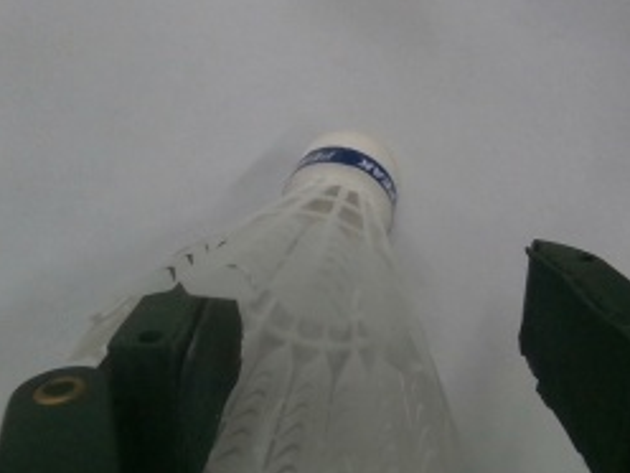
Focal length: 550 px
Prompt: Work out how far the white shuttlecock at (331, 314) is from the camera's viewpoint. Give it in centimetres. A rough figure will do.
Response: 13 cm

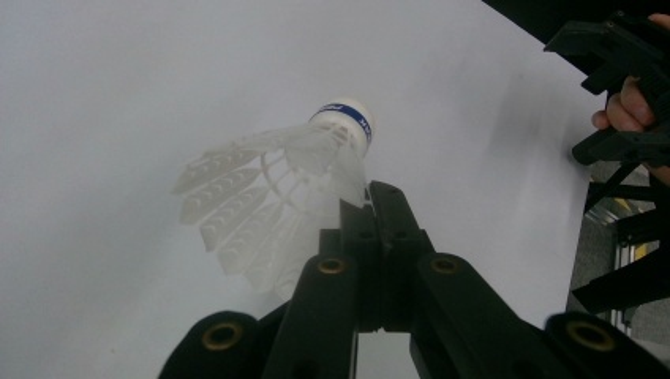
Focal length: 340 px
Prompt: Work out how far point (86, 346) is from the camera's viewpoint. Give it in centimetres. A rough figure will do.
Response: 17 cm

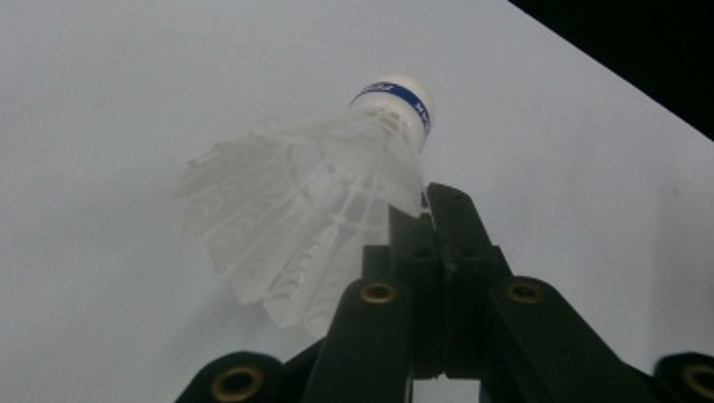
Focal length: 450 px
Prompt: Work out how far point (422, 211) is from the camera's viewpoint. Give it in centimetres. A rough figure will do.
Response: 10 cm

